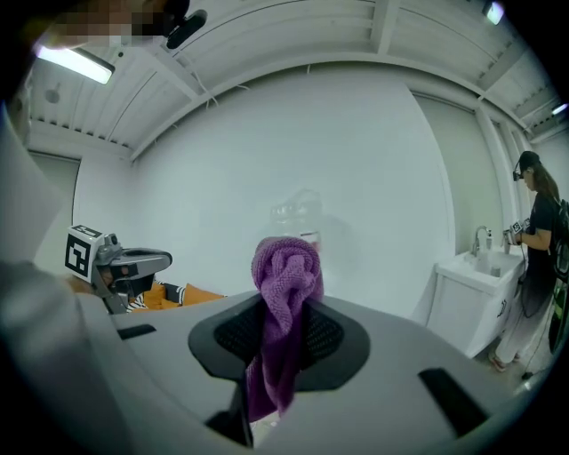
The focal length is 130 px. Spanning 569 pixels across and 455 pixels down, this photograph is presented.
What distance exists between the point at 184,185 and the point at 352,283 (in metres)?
1.783

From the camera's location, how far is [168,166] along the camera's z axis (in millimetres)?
1305

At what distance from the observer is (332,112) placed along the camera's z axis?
0.882 metres

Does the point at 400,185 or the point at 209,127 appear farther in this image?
the point at 209,127

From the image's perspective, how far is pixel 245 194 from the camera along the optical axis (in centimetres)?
102.0

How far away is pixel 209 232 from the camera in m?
1.096

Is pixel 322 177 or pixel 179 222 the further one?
pixel 179 222

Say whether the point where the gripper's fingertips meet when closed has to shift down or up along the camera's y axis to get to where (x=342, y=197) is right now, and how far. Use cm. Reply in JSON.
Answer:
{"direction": "up", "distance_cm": 23.0}

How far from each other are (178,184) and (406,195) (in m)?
2.125

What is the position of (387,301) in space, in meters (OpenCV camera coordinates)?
(0.722, 0.558, 0.750)

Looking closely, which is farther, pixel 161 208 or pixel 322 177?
pixel 161 208

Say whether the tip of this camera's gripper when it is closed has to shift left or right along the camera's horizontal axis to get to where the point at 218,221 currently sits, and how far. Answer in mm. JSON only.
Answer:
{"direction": "left", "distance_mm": 576}

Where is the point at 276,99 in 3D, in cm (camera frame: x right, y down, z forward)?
(-9.9, -118.9, 100.1)

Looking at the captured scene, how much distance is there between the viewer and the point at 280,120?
3.220 ft

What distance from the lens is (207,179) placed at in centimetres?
112.2

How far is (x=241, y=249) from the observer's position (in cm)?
101.6

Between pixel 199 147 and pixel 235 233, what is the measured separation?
3.451 feet

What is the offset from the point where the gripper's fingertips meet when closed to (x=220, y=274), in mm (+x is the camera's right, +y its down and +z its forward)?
(-572, 385, 955)

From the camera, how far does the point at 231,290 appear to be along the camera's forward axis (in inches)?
40.61

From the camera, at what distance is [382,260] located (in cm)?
78.0

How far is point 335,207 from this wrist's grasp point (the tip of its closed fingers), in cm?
84.7

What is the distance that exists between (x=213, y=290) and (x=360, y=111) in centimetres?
201.3

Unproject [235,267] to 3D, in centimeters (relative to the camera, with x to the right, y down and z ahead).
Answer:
(-41.8, 35.9, 102.6)

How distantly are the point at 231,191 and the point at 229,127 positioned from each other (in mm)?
691

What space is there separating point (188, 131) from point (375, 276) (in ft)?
7.960
